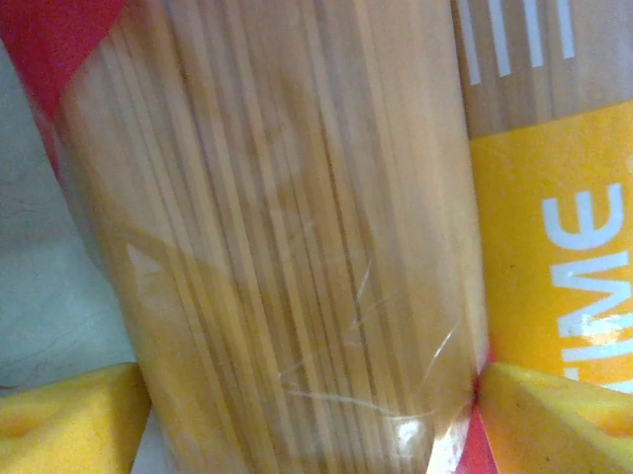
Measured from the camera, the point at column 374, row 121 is 6.5cm away.
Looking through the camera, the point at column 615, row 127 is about 7.8cm away.
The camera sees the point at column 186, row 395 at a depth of 7.8cm.
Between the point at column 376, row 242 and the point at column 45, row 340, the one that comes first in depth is the point at column 376, row 242.
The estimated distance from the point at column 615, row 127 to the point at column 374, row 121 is 5.3cm.
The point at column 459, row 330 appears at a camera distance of 8.0cm.
